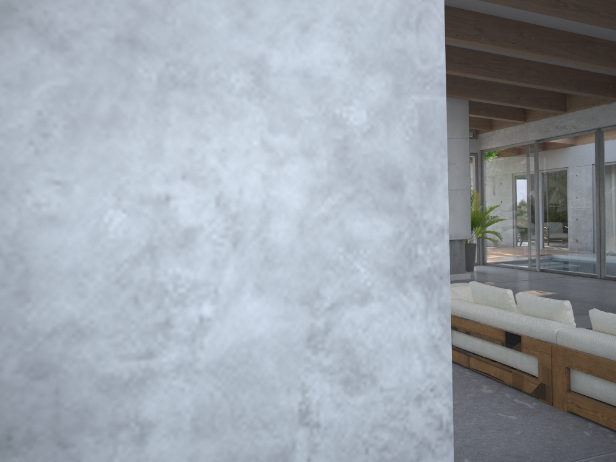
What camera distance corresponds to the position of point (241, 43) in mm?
568

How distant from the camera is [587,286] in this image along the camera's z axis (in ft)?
29.3

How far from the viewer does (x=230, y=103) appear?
0.57 metres

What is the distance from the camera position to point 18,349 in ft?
1.65

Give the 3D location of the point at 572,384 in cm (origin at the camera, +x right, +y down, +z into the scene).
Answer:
(170, 99, 347)

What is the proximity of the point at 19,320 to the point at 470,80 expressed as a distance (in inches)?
392

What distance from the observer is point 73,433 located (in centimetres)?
52

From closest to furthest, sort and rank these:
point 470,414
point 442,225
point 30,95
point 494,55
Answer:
point 30,95 < point 442,225 < point 470,414 < point 494,55

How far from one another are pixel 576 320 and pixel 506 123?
6617mm

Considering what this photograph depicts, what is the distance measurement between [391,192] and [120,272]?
0.31 m

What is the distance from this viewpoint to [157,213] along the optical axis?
0.54 m

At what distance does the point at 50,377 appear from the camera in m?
0.51

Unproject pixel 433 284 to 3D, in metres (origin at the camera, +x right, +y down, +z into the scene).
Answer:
(0.15, 0.07, 0.65)

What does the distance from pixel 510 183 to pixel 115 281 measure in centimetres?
1237

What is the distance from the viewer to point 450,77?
9409 millimetres

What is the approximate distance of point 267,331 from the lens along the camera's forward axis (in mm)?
584

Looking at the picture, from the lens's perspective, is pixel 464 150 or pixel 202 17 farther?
pixel 464 150

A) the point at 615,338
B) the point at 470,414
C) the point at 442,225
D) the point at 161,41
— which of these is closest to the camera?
the point at 161,41

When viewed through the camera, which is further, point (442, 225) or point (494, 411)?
point (494, 411)

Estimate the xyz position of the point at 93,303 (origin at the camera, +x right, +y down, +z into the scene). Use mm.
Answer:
(-209, 70, 526)

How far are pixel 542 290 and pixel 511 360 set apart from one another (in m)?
5.21

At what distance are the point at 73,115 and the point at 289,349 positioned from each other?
33 cm

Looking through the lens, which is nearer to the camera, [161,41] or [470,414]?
[161,41]
